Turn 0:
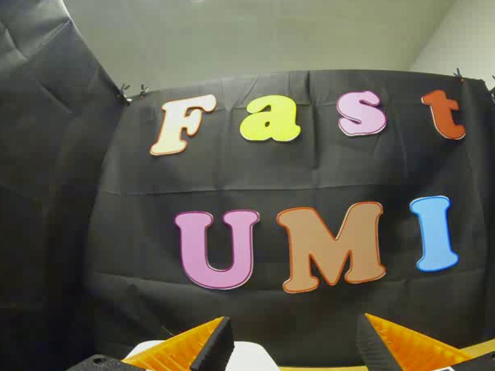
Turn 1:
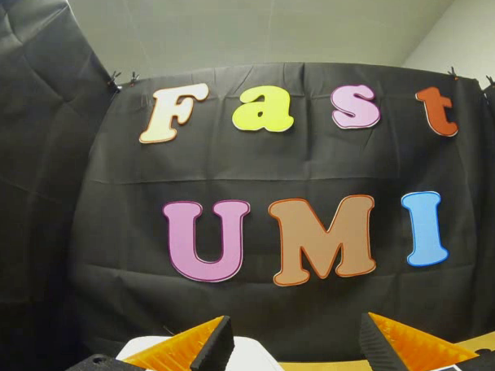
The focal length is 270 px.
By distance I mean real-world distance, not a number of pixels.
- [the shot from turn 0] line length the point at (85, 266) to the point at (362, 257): 102 cm
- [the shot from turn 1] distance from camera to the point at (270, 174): 81 cm
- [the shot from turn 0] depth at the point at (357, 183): 76 cm
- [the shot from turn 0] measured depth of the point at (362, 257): 69 cm
